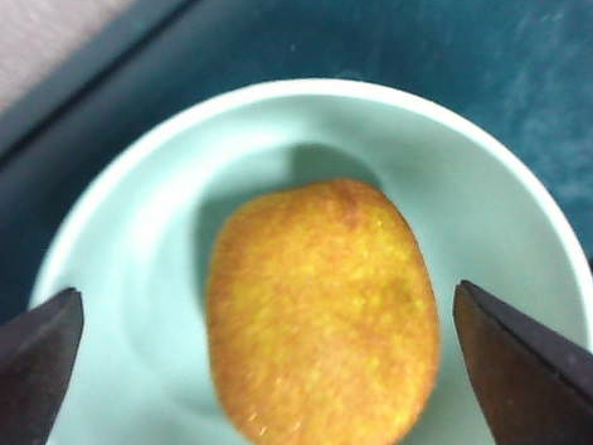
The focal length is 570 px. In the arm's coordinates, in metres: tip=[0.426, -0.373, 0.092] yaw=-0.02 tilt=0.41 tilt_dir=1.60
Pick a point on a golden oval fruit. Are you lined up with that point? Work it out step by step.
Golden oval fruit: at (322, 319)
Spot straight below the gripper: (276, 294)
Error right in the picture ≈ 0.010 m
Error up in the picture ≈ -0.005 m
Picture right, in the arm's axes = (cos(yaw), sin(yaw)) = (cos(-0.02), sin(-0.02)) = (1.000, -0.020)
Picture up, in the arm's axes = (-sin(yaw), cos(yaw)) = (0.020, 1.000)
Move = error right × picture right + error up × picture up = 0.010 × (1.000, -0.020) + (-0.005) × (0.020, 1.000) = (0.010, -0.005) m
New position = tip + move = (0.426, -0.373) + (0.010, -0.005) = (0.436, -0.378) m
Length of the move = √(0.010² + (-0.005)²) = 0.011 m
Lined up (within 0.02 m)? 0.011 < 0.02, so yes
